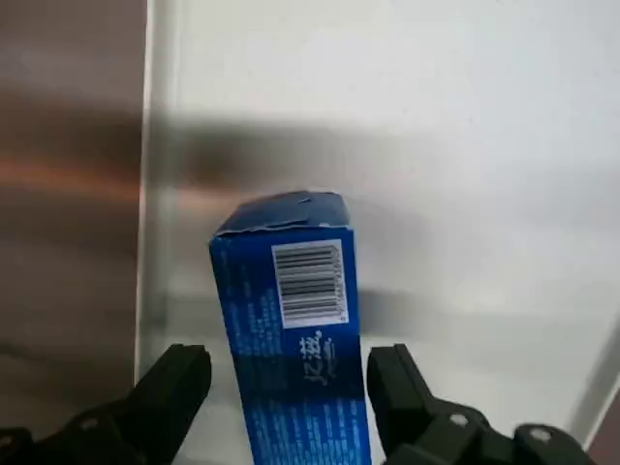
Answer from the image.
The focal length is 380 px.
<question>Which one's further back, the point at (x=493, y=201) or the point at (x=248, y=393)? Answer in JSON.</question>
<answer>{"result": "point at (x=493, y=201)"}</answer>
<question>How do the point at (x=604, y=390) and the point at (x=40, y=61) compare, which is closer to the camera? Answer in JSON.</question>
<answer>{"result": "point at (x=40, y=61)"}</answer>
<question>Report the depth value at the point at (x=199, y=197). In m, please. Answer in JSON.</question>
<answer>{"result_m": 0.195}</answer>
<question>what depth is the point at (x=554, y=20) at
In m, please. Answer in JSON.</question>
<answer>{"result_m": 0.161}</answer>
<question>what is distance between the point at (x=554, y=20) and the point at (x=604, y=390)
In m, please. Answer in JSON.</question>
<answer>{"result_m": 0.200}</answer>
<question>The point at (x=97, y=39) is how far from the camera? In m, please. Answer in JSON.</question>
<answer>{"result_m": 0.176}</answer>
